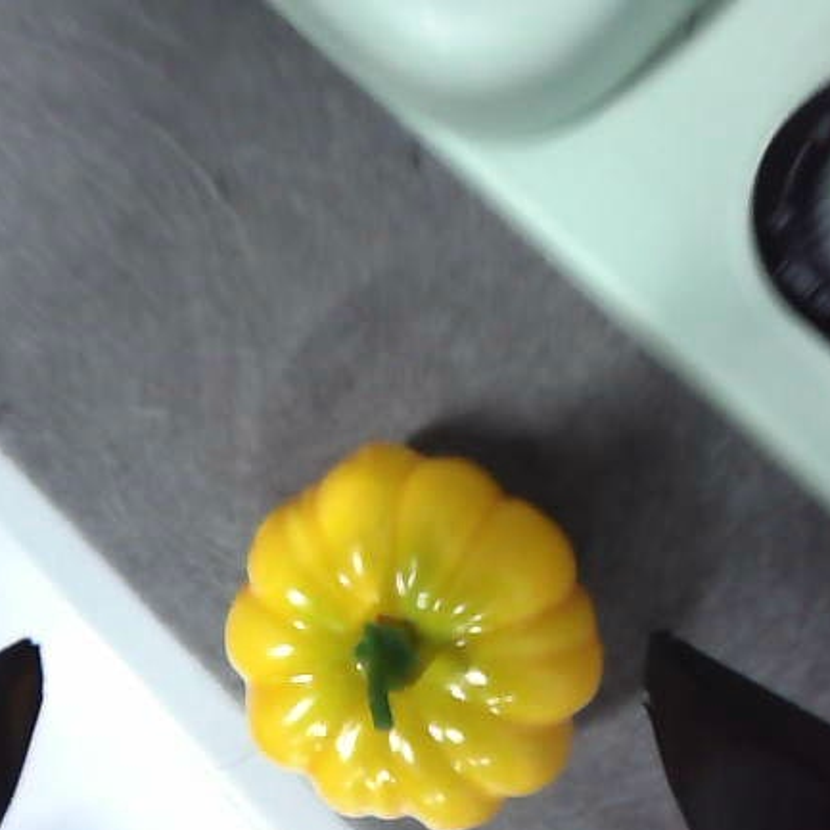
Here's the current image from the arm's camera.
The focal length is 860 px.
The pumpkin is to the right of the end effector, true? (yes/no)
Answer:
Yes
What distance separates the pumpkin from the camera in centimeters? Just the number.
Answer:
17.7
